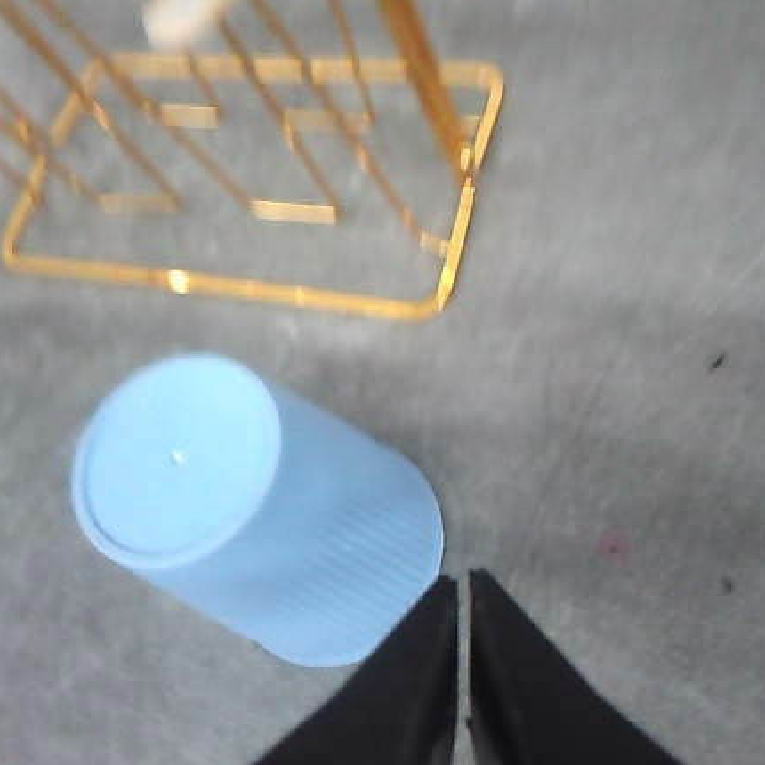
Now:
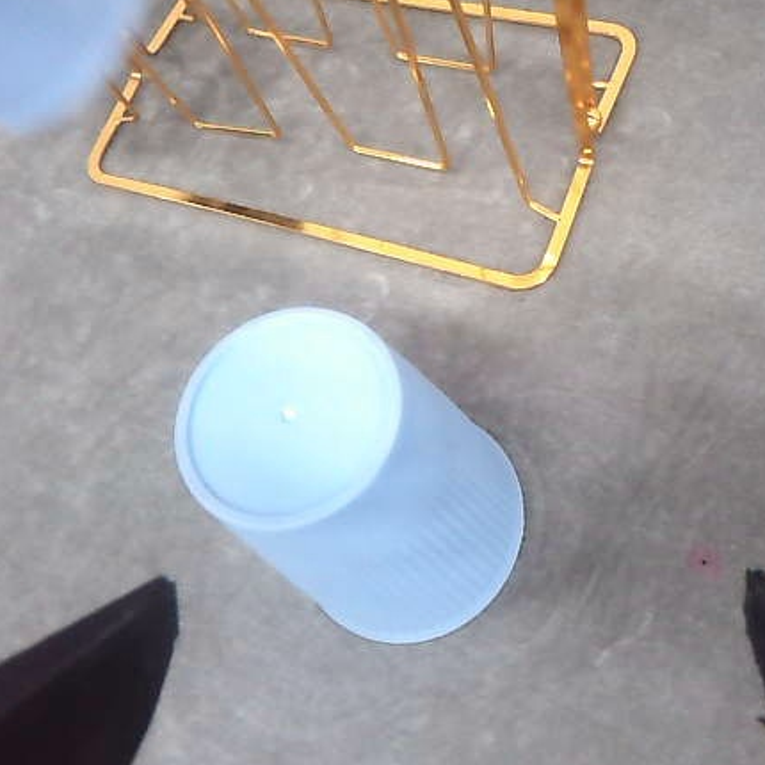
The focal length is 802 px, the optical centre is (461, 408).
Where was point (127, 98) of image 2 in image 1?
[33, 189]
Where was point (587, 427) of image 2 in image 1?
[494, 438]
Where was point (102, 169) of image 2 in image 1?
[15, 256]
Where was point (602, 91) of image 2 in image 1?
[476, 130]
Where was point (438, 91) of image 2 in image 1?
[325, 148]
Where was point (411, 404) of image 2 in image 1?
[296, 434]
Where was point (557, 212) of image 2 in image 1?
[447, 242]
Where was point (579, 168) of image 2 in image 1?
[462, 200]
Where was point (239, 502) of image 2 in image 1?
[139, 539]
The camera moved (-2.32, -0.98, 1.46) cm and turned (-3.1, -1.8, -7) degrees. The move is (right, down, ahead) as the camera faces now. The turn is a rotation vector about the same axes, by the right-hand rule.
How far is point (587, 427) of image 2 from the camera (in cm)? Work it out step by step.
Match in image 1: (494, 438)
Lens distortion: small
Corrected for the turn = (494, 438) rotated by (3.1, 1.8, 7) degrees = (518, 400)
Parallax in x = 518 - 587 = -69 px
Pixels from centre = 518 - 461 = 57 px
Depth = (focal length * move right - pixels from centre * move ahead) / parallax = (802 * (-2.32) - 57 * 1.46) / (-69) = (-1860.64 - 83.22) / (-69) = -1943.86 / (-69) = 28.2 cm
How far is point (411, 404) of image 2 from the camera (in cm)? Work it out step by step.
Match in image 1: (296, 434)
Lens distortion: small
Corrected for the turn = (296, 434) rotated by (3.1, 1.8, 7) degrees = (323, 372)
Parallax in x = 323 - 411 = -88 px
Pixels from centre = 323 - 461 = -138 px
Depth = (focal length * move right - pixels from centre * move ahead) / parallax = (802 * (-2.32) - (-138) * 1.46) / (-88) = (-1860.64 - (-201.48)) / (-88) = -1659.16 / (-88) = 18.9 cm
